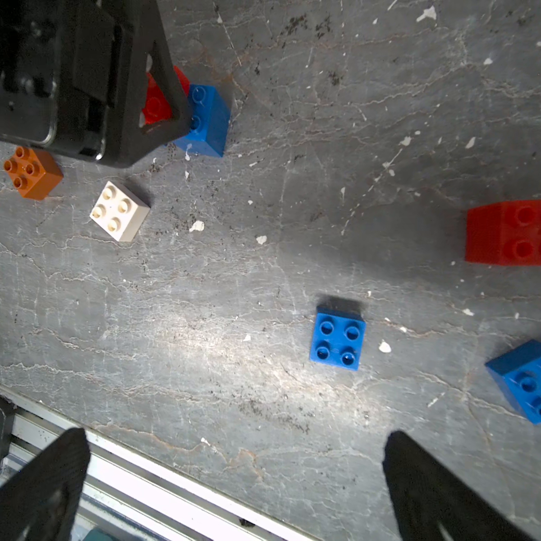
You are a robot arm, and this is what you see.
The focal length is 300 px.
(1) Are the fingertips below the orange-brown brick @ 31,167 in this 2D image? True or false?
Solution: True
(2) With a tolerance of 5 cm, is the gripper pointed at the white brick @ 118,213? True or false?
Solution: False
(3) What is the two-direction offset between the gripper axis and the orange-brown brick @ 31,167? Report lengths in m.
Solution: 0.172 m to the left and 0.048 m up
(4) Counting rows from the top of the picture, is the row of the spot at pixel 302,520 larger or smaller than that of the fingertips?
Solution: Larger
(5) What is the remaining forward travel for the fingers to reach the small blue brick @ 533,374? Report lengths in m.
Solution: 0.072 m
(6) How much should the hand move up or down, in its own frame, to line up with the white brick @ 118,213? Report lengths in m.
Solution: 0.022 m up
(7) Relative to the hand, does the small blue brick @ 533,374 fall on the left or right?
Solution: Right
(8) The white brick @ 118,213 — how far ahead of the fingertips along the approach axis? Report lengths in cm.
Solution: 15.9 cm
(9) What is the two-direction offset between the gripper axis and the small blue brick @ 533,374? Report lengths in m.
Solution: 0.170 m to the right and 0.042 m down
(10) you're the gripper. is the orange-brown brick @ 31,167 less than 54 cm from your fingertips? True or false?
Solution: True
